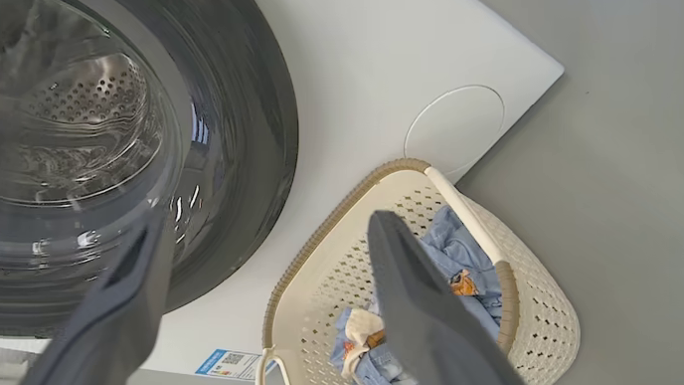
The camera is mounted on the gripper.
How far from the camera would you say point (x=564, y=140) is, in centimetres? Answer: It's about 51.4 centimetres away.
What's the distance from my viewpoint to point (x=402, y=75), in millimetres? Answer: Around 450 millimetres.
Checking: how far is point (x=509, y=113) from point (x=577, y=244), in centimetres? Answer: approx 13.6 centimetres
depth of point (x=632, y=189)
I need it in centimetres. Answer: The camera is 45.6 centimetres from point (x=632, y=189).
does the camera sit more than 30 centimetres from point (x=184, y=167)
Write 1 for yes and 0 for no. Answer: 1
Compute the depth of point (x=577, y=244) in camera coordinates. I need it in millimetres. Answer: Point (x=577, y=244) sits about 479 millimetres away.
